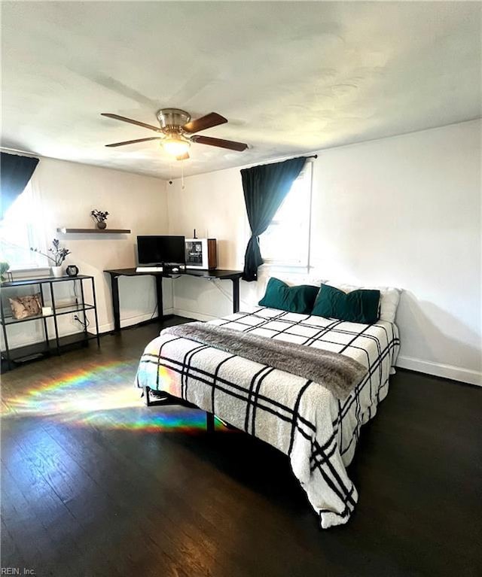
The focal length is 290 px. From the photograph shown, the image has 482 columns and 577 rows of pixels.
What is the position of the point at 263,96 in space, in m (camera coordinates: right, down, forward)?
(0.16, -1.36, 2.05)

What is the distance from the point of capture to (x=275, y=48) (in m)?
1.53

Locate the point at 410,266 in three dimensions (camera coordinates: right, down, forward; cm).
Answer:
(174, -22, 297)

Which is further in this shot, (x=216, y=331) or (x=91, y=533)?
(x=216, y=331)

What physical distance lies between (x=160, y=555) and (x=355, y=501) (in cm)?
98

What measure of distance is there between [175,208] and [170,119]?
281cm

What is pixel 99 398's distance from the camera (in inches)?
100

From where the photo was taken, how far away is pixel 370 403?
6.97 ft

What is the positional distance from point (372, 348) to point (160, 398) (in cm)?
180

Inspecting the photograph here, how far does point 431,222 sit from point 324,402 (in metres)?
2.28

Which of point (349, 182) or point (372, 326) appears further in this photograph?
point (349, 182)

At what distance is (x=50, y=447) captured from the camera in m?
1.95

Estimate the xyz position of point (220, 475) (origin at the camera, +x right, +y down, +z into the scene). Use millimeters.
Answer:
(-124, 1120, 1729)

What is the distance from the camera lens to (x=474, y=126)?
253 centimetres

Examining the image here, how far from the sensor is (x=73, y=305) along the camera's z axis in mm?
3896

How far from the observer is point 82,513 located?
148cm

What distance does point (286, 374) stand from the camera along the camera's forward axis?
5.63 ft

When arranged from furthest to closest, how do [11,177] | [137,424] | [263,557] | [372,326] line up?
[11,177] > [372,326] > [137,424] > [263,557]

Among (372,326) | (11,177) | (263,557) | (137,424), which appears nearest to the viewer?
(263,557)

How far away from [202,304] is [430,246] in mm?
3308

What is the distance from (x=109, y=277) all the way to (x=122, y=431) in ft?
9.02

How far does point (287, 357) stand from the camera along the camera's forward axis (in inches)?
74.2

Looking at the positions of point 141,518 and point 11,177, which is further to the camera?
point 11,177
